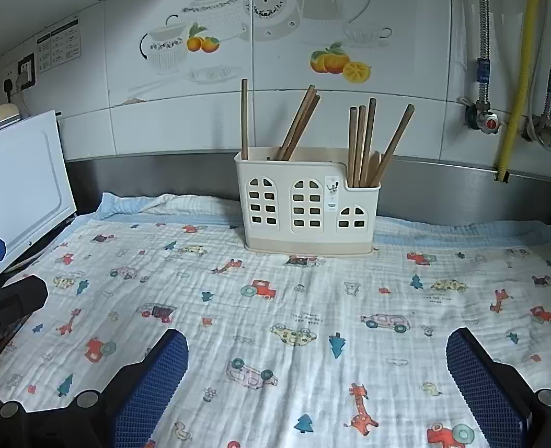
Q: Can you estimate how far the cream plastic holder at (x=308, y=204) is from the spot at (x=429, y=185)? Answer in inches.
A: That's roughly 9.3 in.
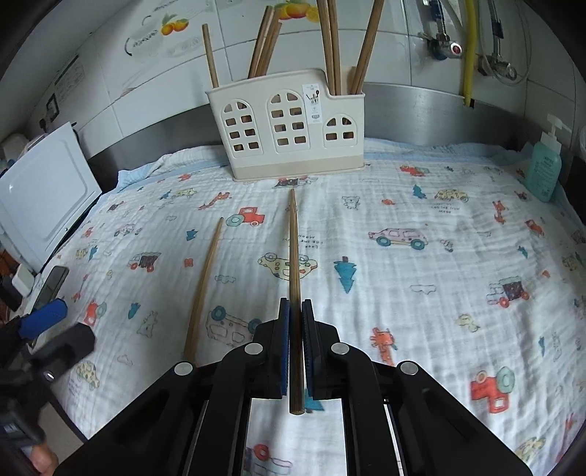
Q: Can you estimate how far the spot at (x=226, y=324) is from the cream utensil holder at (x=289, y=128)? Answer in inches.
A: That's roughly 9.0 in.
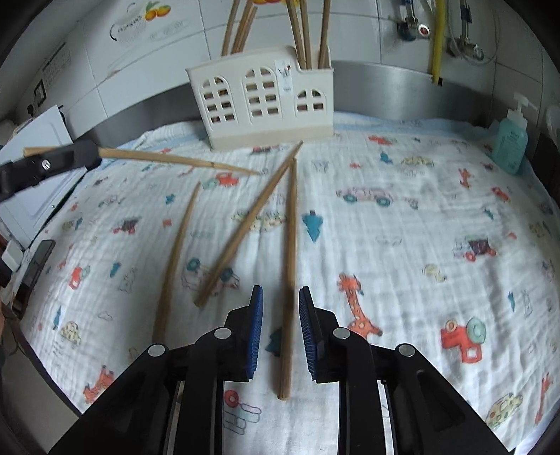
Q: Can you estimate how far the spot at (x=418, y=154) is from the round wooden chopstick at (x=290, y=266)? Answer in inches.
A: That's roughly 9.8 in.
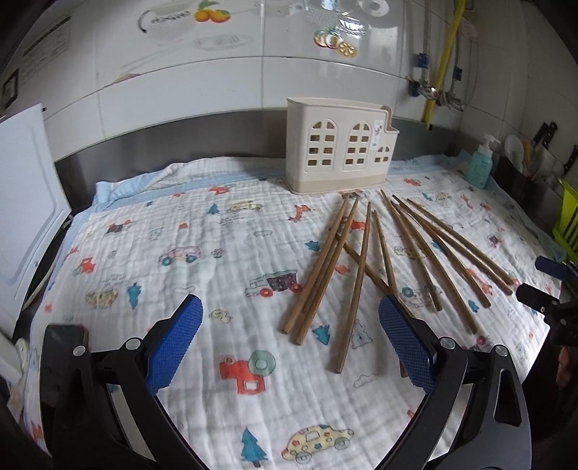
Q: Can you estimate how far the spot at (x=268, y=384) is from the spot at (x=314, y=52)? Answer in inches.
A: That's roughly 19.9 in.
